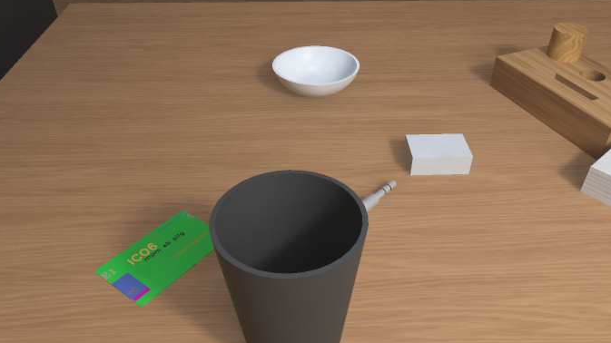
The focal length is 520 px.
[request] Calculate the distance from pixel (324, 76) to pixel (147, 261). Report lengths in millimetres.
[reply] about 324 millimetres
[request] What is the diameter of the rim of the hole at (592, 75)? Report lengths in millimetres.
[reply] about 26 millimetres
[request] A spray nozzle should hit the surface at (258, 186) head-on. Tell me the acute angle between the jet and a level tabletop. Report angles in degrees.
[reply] about 6°
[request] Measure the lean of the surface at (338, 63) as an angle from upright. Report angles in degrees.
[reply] about 37°
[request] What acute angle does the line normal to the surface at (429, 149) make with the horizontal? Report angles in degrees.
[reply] about 90°
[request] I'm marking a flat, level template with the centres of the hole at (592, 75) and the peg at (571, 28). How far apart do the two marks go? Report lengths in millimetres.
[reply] about 50 millimetres
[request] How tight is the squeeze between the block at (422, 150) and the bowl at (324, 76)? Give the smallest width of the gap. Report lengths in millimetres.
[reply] about 106 millimetres
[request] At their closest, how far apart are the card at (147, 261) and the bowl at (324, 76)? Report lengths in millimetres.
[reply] about 196 millimetres
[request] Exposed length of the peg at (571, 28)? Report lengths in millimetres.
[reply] about 32 millimetres
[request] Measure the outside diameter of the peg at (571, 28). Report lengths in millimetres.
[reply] about 35 millimetres
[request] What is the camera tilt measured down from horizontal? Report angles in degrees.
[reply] about 38°
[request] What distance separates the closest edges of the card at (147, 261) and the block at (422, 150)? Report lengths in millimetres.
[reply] about 177 millimetres
